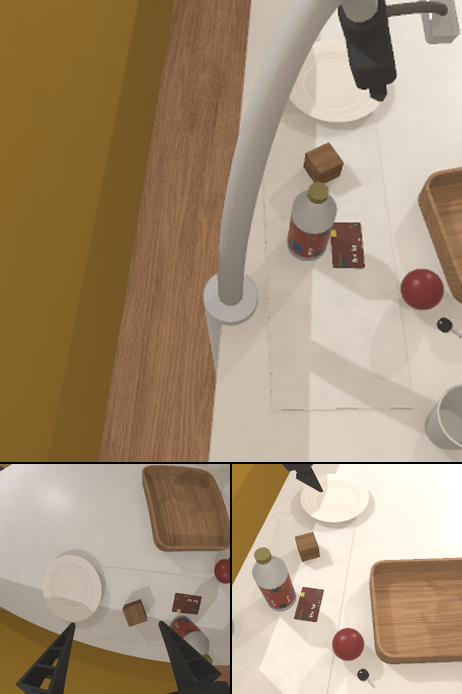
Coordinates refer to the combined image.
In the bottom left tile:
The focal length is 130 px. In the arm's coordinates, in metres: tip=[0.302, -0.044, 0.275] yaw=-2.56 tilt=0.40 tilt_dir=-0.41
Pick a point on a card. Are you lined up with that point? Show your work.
Card: pixel (186, 603)
Spot straight below the gripper: (130, 589)
Error right in the picture ≈ 0.162 m
Error up in the picture ≈ -0.035 m
Picture right, in the arm's axes = (cos(yaw), sin(yaw)) = (cos(-2.56), sin(-2.56)) = (-0.836, -0.549)
Picture up, in the arm's axes = (-sin(yaw), cos(yaw)) = (0.549, -0.836)
Move = error right × picture right + error up × picture up = 0.162 × (-0.836, -0.549) + (-0.035) × (0.549, -0.836) = (-0.155, -0.060) m
Target = tip + move = (0.302, -0.044) + (-0.155, -0.060) = (0.147, -0.104) m
Distance to move = √((-0.155)² + (-0.060)²) = 0.166 m
Lined up (within 0.02 m)? 0.166 ≥ 0.02, so no
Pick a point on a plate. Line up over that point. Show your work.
Plate: pixel (72, 588)
Spot straight below the gripper: (130, 589)
Error right in the picture ≈ -0.173 m
Error up in the picture ≈ 0.000 m
Picture right, in the arm's axes = (cos(yaw), sin(yaw)) = (cos(-2.56), sin(-2.56)) = (-0.836, -0.549)
Picture up, in the arm's axes = (-sin(yaw), cos(yaw)) = (0.549, -0.836)
Move = error right × picture right + error up × picture up = -0.173 × (-0.836, -0.549) + 0.000 × (0.549, -0.836) = (0.145, 0.095) m
Target = tip + move = (0.302, -0.044) + (0.145, 0.095) = (0.447, 0.051) m
Distance to move = √(0.145² + 0.095²) = 0.173 m
Lined up to begin with (within 0.02 m)? 0.173 ≥ 0.02, so no
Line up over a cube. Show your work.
Cube: pixel (134, 613)
Spot straight below the gripper: (130, 589)
Error right in the picture ≈ 0.014 m
Error up in the picture ≈ -0.051 m
Picture right, in the arm's axes = (cos(yaw), sin(yaw)) = (cos(-2.56), sin(-2.56)) = (-0.836, -0.549)
Picture up, in the arm's axes = (-sin(yaw), cos(yaw)) = (0.549, -0.836)
Move = error right × picture right + error up × picture up = 0.014 × (-0.836, -0.549) + (-0.051) × (0.549, -0.836) = (-0.040, 0.035) m
Target = tip + move = (0.302, -0.044) + (-0.040, 0.035) = (0.262, -0.009) m
Distance to move = √((-0.040)² + 0.035²) = 0.053 m
Lined up to begin with (within 0.02 m)? 0.053 ≥ 0.02, so no
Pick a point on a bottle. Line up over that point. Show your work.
Bottle: pixel (192, 635)
Spot straight below the gripper: (130, 589)
Error right in the picture ≈ 0.138 m
Error up in the picture ≈ -0.073 m
Picture right, in the arm's axes = (cos(yaw), sin(yaw)) = (cos(-2.56), sin(-2.56)) = (-0.836, -0.549)
Picture up, in the arm's axes = (-sin(yaw), cos(yaw)) = (0.549, -0.836)
Move = error right × picture right + error up × picture up = 0.138 × (-0.836, -0.549) + (-0.073) × (0.549, -0.836) = (-0.155, -0.015) m
Target = tip + move = (0.302, -0.044) + (-0.155, -0.015) = (0.147, -0.059) m
Distance to move = √((-0.155)² + (-0.015)²) = 0.156 m
Lined up to begin with (within 0.02 m)? 0.156 ≥ 0.02, so no
